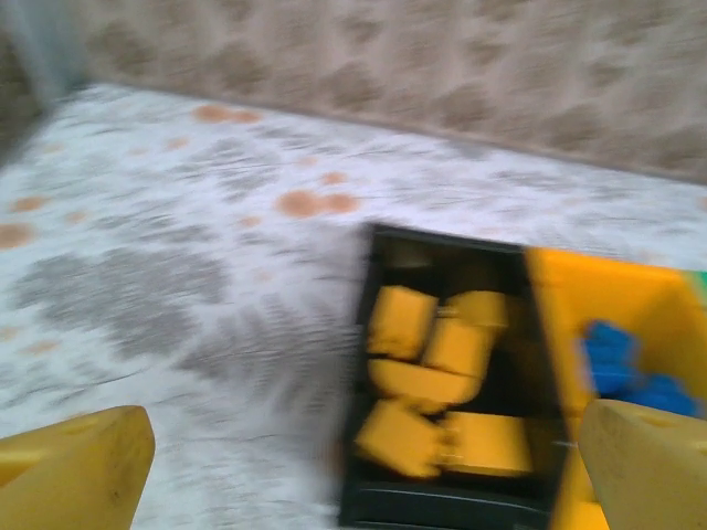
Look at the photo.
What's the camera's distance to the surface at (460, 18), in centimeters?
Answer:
45.9
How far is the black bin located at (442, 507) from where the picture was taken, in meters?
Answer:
0.225
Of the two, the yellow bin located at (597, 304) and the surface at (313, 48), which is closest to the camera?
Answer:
yellow bin located at (597, 304)
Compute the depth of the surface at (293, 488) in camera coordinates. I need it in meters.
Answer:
0.258
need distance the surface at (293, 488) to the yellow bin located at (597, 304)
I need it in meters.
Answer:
0.259
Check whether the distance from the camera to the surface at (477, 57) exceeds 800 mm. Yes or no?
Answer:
No
